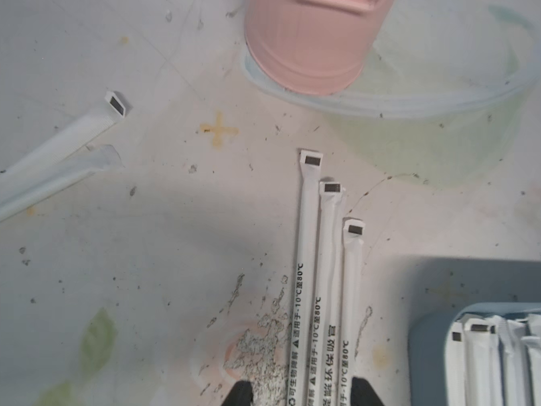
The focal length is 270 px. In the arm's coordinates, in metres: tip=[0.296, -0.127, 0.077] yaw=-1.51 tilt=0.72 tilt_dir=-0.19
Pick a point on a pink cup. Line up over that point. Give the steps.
Pink cup: pixel (315, 17)
Spot straight below the gripper: (275, 347)
Offset right in the picture ≈ 0.010 m
Offset up in the picture ≈ 0.158 m
Picture right, in the arm's axes = (cos(yaw), sin(yaw)) = (cos(-1.51), sin(-1.51)) = (0.061, -0.998)
Picture up, in the arm's axes = (-sin(yaw), cos(yaw)) = (0.998, 0.061)
Move = offset right · picture right + offset up · picture up = 0.010 · (0.061, -0.998) + 0.158 · (0.998, 0.061) = (0.158, 0.000) m
Target = tip + move = (0.296, -0.127) + (0.158, 0.000) = (0.454, -0.127) m
Length of the move = √(0.158² + 0.000²) = 0.158 m
Lined up already (within 0.02 m)? 0.158 ≥ 0.02, so no
